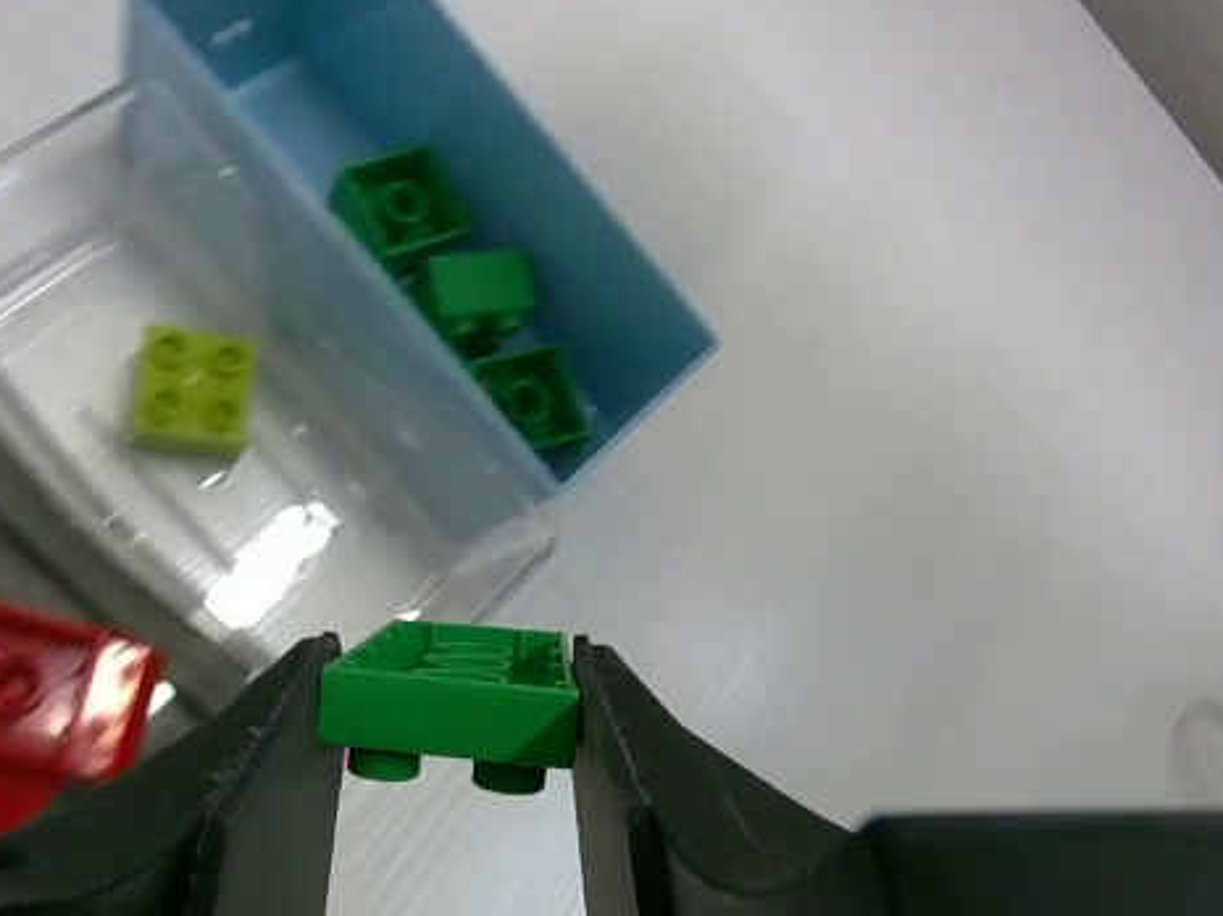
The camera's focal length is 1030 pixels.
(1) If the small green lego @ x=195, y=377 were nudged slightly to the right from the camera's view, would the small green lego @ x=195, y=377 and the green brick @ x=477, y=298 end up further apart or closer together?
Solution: Closer together.
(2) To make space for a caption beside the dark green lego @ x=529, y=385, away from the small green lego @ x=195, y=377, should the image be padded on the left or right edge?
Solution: Right.
